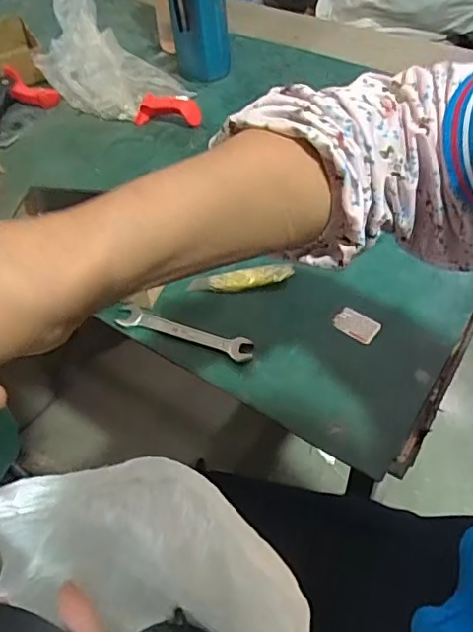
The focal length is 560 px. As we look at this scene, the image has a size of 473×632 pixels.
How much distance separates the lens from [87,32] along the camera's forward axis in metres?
0.713

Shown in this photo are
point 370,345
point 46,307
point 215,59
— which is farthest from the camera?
point 215,59

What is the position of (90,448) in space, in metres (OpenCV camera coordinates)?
(-0.326, 0.295, 1.258)

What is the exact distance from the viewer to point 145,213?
0.712 feet

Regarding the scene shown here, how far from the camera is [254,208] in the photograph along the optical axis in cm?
24.5

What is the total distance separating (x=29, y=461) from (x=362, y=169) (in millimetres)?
1145

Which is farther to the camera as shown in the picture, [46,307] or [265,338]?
[265,338]

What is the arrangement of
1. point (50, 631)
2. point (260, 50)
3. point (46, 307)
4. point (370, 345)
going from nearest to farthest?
point (46, 307), point (50, 631), point (370, 345), point (260, 50)

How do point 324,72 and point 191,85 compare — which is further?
point 324,72

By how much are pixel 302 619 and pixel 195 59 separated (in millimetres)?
697

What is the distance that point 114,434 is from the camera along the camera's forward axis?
128.7 cm

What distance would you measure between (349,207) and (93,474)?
30.5 cm

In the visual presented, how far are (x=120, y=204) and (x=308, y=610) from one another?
283mm

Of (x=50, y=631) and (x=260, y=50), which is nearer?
(x=50, y=631)

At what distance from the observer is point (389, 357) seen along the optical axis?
1.715 feet

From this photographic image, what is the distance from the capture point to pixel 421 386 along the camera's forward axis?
1.637 ft

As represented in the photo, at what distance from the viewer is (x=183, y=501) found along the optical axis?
0.464m

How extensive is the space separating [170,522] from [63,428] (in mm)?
816

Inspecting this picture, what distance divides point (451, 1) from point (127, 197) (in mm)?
1695

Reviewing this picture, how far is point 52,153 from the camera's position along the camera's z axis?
0.700 m

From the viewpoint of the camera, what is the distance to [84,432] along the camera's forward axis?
4.099ft

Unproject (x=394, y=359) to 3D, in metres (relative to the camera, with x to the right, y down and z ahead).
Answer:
(0.148, 0.040, 0.521)

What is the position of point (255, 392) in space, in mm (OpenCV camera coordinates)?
(17, 68, 498)
